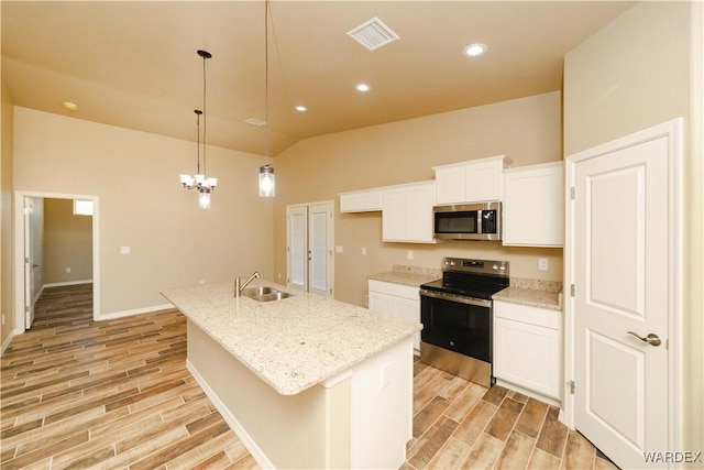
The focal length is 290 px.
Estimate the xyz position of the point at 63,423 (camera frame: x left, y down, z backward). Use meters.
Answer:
(2.30, 1.50, -2.29)

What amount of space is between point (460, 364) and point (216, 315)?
2.40 m

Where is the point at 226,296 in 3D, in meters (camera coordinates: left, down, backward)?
(1.19, 0.58, -2.72)

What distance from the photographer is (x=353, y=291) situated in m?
4.95

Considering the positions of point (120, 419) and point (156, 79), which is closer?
point (120, 419)

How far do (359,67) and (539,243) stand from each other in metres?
2.38

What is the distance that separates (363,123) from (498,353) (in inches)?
138

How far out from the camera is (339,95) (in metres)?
3.43

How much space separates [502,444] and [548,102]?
10.3 ft

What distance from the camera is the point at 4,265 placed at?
3654mm

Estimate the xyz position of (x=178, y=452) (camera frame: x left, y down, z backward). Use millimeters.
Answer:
(1200, 1508, -1995)

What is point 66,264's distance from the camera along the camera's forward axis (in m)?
7.63

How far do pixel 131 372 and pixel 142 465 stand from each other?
61.1 inches

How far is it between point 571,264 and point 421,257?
1.89 m

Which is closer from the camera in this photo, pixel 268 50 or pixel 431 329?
pixel 268 50

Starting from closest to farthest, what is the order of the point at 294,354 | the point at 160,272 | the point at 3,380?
the point at 294,354 → the point at 3,380 → the point at 160,272

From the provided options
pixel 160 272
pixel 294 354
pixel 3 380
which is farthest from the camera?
pixel 160 272

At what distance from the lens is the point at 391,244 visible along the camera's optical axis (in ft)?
14.3

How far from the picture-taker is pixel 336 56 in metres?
2.61

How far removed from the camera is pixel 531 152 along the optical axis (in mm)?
3078

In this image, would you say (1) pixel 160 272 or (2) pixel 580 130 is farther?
(1) pixel 160 272

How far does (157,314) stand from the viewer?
16.8 feet

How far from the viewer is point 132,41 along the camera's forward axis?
2533mm
